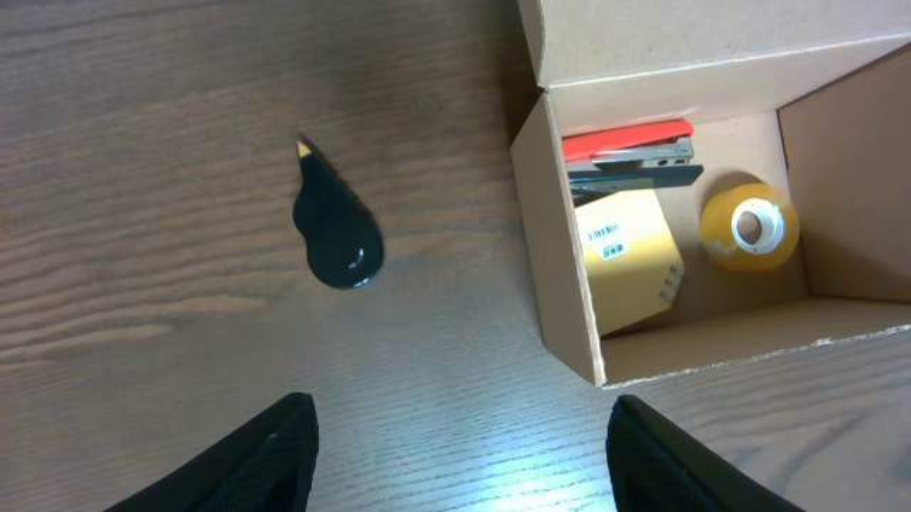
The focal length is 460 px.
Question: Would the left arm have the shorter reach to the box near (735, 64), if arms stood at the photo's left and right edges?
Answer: No.

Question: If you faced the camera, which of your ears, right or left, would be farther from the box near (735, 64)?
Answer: Right.

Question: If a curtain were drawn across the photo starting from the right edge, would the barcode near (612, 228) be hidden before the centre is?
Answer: Yes.

